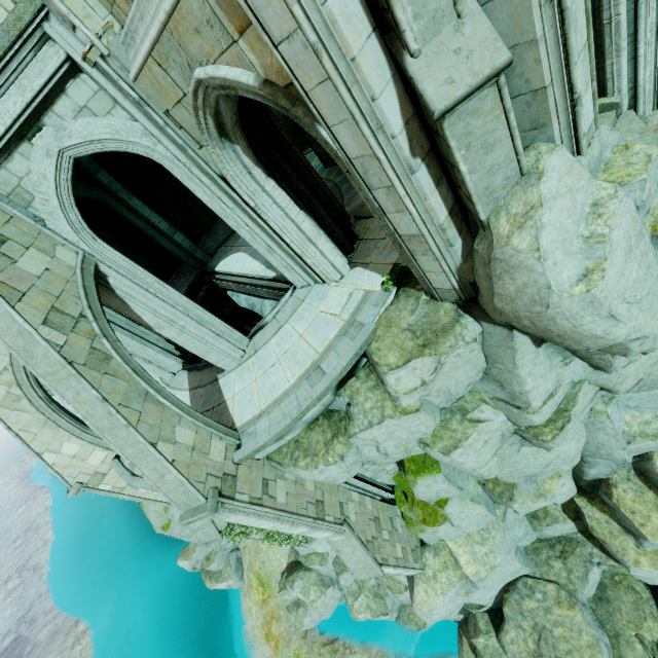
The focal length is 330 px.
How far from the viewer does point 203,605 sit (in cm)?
2811

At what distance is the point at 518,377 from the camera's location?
605 cm

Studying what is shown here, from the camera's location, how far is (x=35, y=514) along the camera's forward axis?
48.8 meters

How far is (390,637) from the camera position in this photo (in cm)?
1698

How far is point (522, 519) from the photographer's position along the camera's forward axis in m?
11.9

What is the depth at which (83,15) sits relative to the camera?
5051mm

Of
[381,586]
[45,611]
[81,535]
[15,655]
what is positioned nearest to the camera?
[381,586]

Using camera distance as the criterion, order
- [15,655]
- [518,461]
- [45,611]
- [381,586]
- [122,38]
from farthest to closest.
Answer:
1. [45,611]
2. [15,655]
3. [381,586]
4. [518,461]
5. [122,38]

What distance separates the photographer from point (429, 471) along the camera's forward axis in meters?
9.37

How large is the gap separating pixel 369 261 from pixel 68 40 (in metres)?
6.78

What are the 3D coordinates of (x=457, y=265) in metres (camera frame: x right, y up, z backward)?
(2.15, 1.06, -5.53)

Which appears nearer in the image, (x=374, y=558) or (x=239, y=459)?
(x=239, y=459)

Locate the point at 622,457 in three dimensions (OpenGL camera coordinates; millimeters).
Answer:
(7695, -3356, -8625)

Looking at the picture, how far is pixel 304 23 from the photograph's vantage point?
10.3 ft

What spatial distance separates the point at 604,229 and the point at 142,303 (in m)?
8.61

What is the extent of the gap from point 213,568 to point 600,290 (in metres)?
27.1

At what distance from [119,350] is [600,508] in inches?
555

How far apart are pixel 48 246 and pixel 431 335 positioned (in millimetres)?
7562

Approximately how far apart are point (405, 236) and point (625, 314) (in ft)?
10.0

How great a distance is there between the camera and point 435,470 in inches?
368

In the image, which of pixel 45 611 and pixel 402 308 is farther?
pixel 45 611

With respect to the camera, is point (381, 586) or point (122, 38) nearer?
point (122, 38)

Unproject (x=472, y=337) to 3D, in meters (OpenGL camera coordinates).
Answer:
(2.57, -0.16, -5.89)
